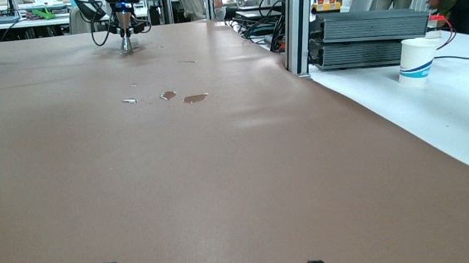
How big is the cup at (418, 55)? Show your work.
True size ≈ 9.6 cm
Edge pixels: (416, 86), (420, 38)
Apparent size = sqrt((420 - 416)^2 + (86 - 38)^2) = 48 px
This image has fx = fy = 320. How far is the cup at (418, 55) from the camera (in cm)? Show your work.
Distance = focal length * true size / apparent size = 320 * 9.6 / 48 = 64.0 cm
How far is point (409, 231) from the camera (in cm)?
29.2
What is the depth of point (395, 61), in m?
0.800
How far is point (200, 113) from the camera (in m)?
0.572
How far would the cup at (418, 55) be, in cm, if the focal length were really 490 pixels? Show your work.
Distance = focal length * true size / apparent size = 490 * 9.6 / 48 = 98.0 cm
